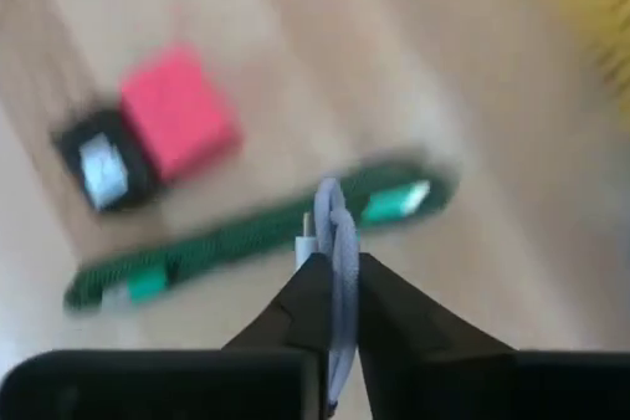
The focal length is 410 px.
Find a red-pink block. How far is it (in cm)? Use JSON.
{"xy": [178, 111], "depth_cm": 14.7}
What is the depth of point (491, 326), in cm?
16.7
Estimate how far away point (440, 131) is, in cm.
17.2
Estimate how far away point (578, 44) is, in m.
0.169
